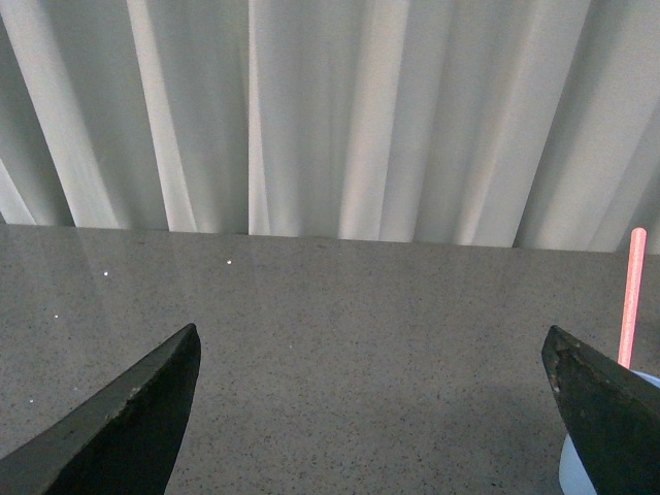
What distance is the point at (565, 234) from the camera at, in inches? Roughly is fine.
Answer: I'd estimate 26 inches.
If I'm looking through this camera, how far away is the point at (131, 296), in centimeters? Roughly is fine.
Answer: Estimated at 54 centimeters.
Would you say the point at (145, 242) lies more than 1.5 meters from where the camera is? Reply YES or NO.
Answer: NO
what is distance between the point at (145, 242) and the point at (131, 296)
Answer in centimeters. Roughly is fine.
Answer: Roughly 15 centimeters.
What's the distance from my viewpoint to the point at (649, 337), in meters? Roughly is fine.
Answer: The camera is 0.49 meters from the point at (649, 337).
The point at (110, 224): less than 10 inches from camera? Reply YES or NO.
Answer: NO
